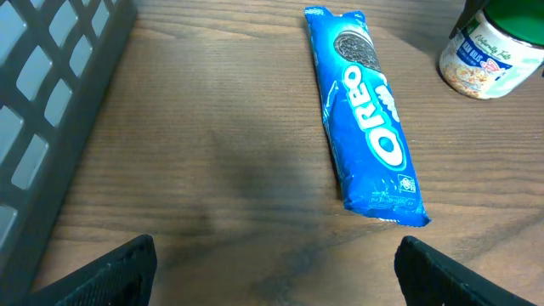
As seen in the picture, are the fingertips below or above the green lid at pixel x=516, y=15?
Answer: below
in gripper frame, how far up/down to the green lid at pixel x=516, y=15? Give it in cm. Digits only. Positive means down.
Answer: -7.4
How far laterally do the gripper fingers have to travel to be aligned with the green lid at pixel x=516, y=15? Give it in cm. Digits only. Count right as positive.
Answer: 16.4
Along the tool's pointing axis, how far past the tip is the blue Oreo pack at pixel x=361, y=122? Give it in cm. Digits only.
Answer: 11.2
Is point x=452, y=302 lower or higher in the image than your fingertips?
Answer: lower
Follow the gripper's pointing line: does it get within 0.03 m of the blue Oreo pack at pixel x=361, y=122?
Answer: no
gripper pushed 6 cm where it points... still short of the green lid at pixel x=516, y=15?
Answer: yes
